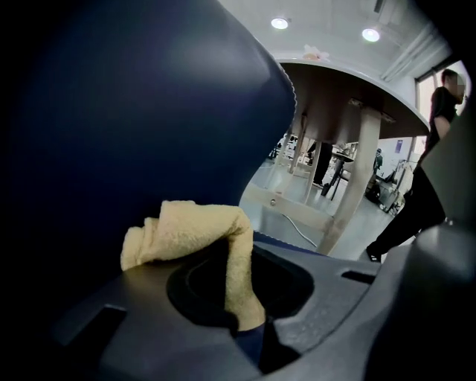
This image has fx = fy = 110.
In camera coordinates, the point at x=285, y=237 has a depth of 78.2cm.
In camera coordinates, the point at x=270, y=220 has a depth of 96.5cm.
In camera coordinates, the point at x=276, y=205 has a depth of 30.9cm.
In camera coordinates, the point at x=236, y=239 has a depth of 9.5cm.
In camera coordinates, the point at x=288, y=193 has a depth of 163.1cm.
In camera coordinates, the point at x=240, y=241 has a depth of 9.5cm.
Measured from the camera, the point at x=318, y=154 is 100.0cm away.
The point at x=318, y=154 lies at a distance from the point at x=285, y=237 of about 90.6cm.
